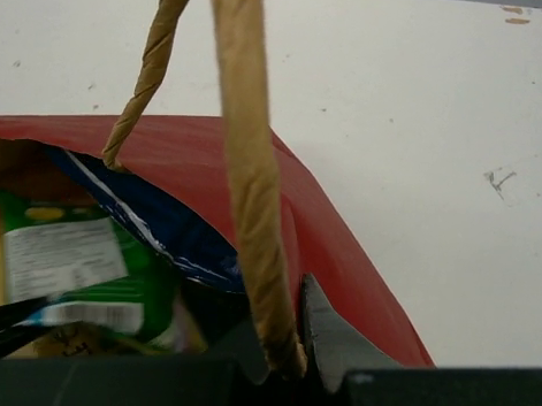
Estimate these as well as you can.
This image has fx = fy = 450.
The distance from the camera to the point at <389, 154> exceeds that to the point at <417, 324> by 0.07 meters.
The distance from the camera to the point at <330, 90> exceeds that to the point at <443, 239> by 0.07 meters.
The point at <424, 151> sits 0.48 meters from the camera.
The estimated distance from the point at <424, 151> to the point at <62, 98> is 0.39 meters.
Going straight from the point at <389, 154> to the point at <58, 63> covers 0.38 meters.
